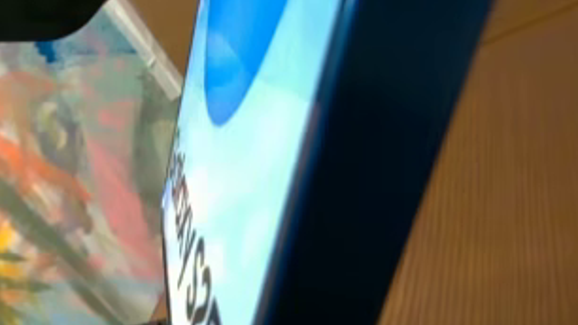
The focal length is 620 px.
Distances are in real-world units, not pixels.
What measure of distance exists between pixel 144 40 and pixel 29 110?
0.274 metres

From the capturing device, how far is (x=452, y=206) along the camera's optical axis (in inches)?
20.36

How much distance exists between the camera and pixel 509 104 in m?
0.600

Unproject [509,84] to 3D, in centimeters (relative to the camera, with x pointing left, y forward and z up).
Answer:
(-20.0, 62.9, 7.1)

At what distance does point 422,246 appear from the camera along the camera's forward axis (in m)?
0.496

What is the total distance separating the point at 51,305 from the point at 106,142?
49.3 centimetres

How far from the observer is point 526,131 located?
0.552 meters

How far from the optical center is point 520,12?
2.317 ft

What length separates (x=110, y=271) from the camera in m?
1.119

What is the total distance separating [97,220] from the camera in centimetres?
105.5

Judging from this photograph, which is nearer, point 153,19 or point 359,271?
point 359,271

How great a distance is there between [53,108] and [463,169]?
2.158 ft

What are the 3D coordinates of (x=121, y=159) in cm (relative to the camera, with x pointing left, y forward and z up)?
(26.9, 96.7, 0.6)

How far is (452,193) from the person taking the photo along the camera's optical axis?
532 mm

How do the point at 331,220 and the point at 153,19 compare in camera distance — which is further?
the point at 153,19

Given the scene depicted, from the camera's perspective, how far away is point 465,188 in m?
0.530

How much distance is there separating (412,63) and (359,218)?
13mm

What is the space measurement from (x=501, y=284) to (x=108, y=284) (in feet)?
2.896

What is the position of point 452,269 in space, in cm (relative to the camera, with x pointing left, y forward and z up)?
(-11.3, 45.6, -7.6)

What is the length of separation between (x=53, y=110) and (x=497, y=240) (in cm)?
72.8
